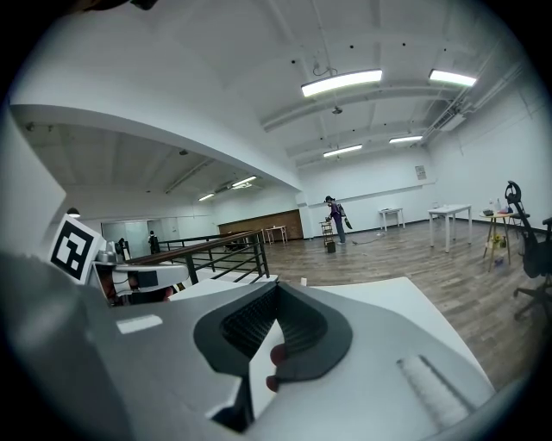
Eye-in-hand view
Prompt: In terms of distance to the camera, which is greater: the spot at (211, 270) or the spot at (393, 232)?
Response: the spot at (393, 232)

Prompt: Straight-line distance, the spot at (376, 121) to the spot at (211, 270)?
Response: around 19.9 feet

Prompt: The spot at (373, 122) is how far from the camera?
Response: around 8.9 feet

Prompt: Depth-wise, which is further back, the spot at (261, 145) or the spot at (198, 224)?
Response: the spot at (198, 224)

